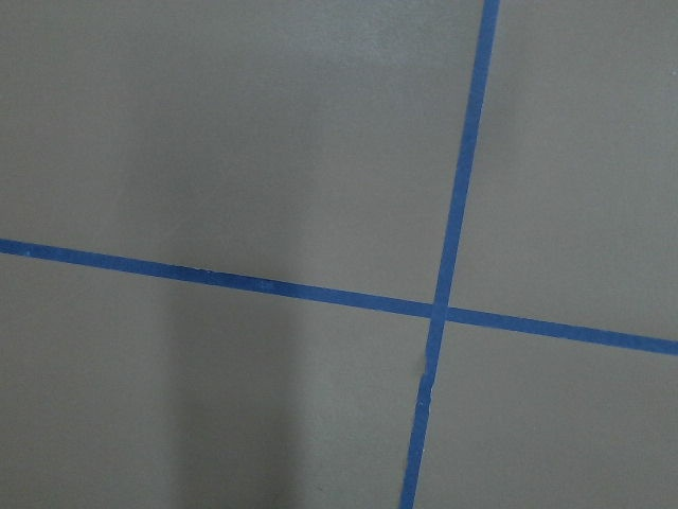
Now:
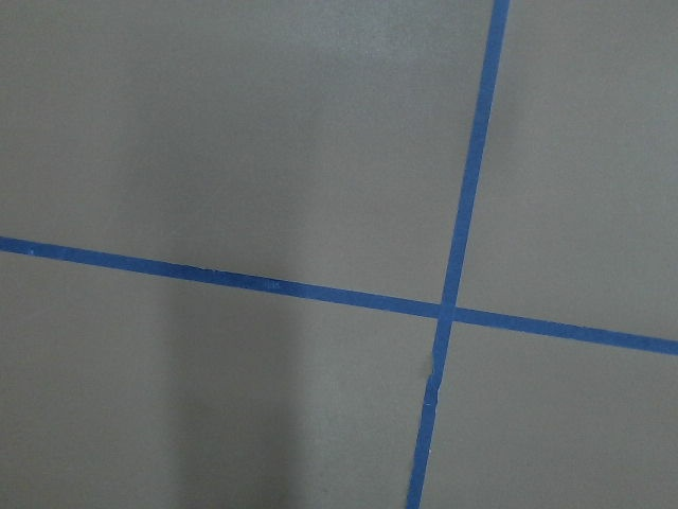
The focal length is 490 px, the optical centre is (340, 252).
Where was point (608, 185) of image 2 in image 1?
[599, 185]
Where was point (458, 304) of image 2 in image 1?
[450, 304]
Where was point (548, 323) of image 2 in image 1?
[540, 323]
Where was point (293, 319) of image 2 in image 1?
[287, 319]
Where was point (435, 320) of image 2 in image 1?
[428, 320]
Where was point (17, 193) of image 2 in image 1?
[13, 195]
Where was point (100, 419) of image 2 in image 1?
[95, 419]
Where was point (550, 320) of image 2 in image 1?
[542, 320]
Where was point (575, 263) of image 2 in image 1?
[567, 263]
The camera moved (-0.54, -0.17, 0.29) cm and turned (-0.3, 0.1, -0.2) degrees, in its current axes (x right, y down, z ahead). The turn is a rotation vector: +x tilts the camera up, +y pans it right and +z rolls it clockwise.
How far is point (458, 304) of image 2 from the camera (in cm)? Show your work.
Match in image 1: (450, 304)
Lens distortion: small
Corrected for the turn = (450, 304) rotated by (0.3, -0.1, 0.2) degrees = (449, 302)
Shift in x = 449 - 458 = -9 px, too small to triangulate
Depth ≈ 33.6 cm
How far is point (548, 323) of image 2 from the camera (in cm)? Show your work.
Match in image 1: (540, 323)
Lens distortion: small
Corrected for the turn = (540, 323) rotated by (0.3, -0.1, 0.2) degrees = (539, 321)
Shift in x = 539 - 548 = -9 px, too small to triangulate
Depth ≈ 33.6 cm
